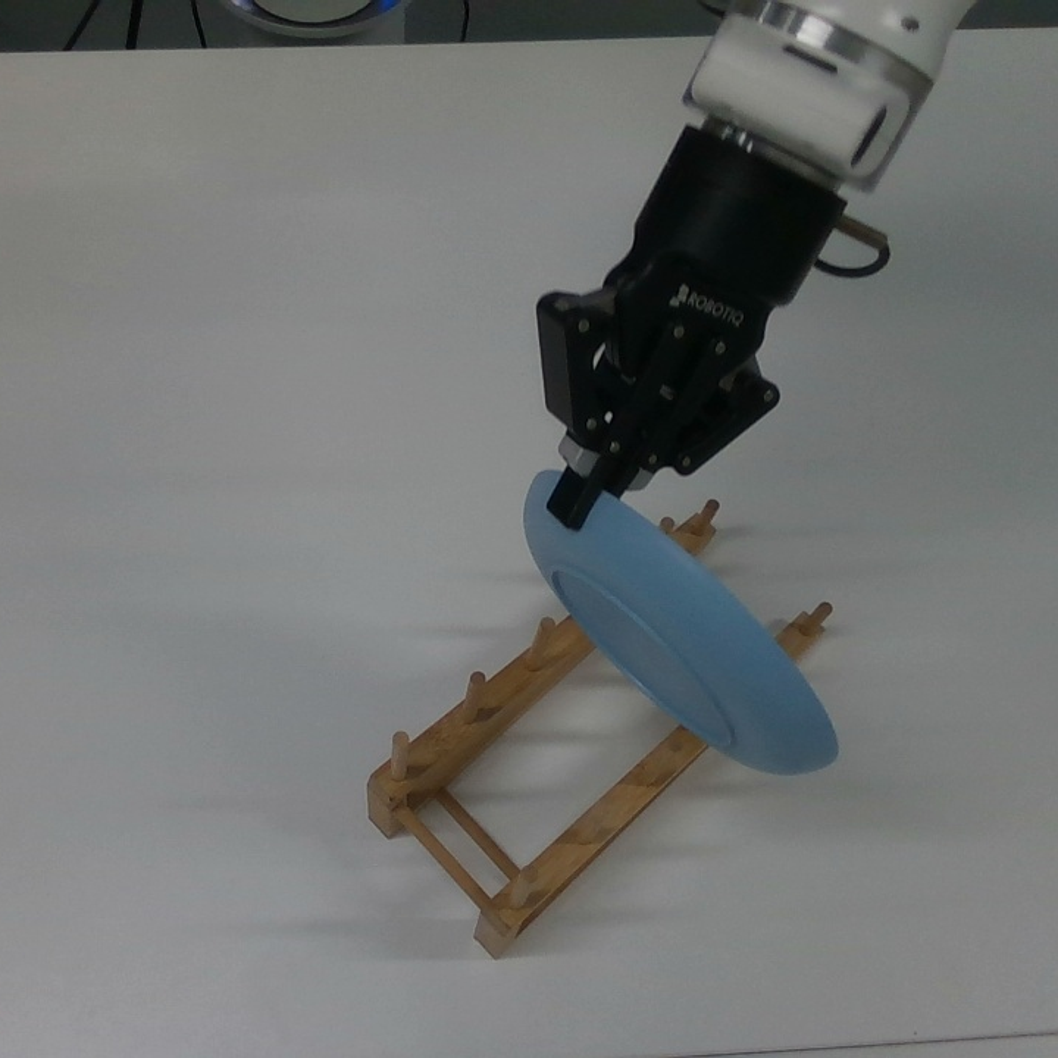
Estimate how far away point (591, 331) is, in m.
0.534
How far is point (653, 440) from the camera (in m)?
0.575
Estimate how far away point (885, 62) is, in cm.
49.3
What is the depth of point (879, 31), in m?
0.492
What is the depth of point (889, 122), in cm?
49.8
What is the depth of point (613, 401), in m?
0.581
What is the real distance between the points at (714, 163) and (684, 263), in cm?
4.1
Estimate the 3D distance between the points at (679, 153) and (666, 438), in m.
0.121
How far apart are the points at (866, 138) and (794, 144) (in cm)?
3.4
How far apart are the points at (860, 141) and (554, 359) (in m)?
0.149
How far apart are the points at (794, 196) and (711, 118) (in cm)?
5.0
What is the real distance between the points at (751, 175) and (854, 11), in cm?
6.8
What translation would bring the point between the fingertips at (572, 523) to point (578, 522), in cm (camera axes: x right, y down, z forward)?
0.1, -0.1, -1.4
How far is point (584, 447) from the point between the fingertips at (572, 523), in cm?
4.0
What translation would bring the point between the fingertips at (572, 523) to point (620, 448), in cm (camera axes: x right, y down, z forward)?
1.8, -3.3, -2.6
